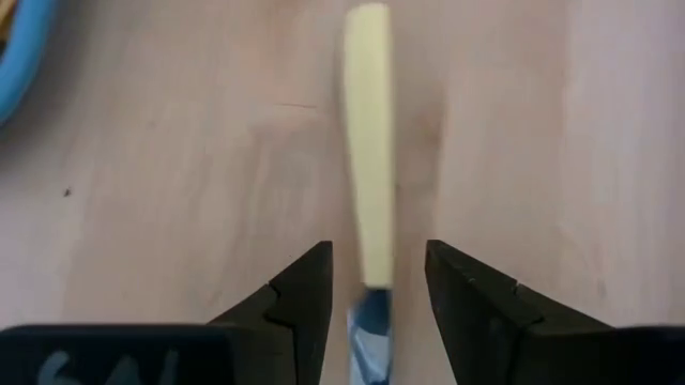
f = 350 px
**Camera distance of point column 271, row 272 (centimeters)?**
about 14.1 cm

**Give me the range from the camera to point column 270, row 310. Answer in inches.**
about 2.5 in

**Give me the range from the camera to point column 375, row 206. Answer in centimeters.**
about 13.8 cm

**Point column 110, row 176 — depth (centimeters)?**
about 14.7 cm

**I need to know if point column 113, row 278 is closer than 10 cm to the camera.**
nope

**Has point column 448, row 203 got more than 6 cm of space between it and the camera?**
yep

